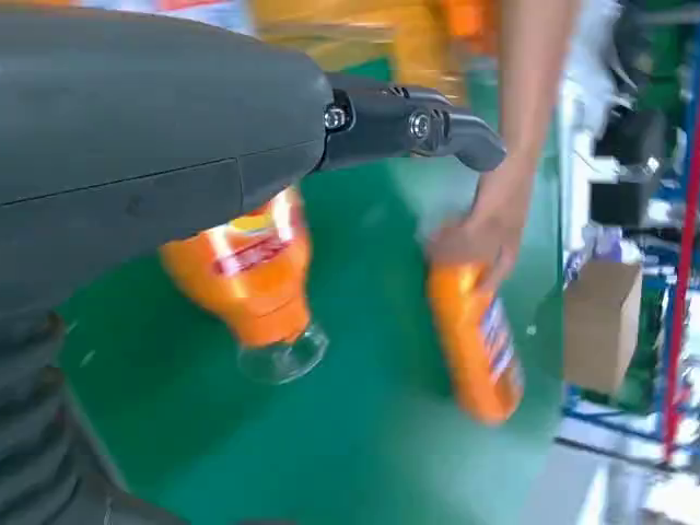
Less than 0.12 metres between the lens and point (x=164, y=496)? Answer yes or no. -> No
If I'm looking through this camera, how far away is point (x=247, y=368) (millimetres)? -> Approximately 323 millimetres
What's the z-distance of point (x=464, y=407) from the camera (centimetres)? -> Approximately 57 centimetres
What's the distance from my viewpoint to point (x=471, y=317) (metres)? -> Approximately 0.47 metres
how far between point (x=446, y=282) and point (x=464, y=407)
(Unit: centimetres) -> Approximately 20 centimetres
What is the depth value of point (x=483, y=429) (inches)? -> Approximately 25 inches
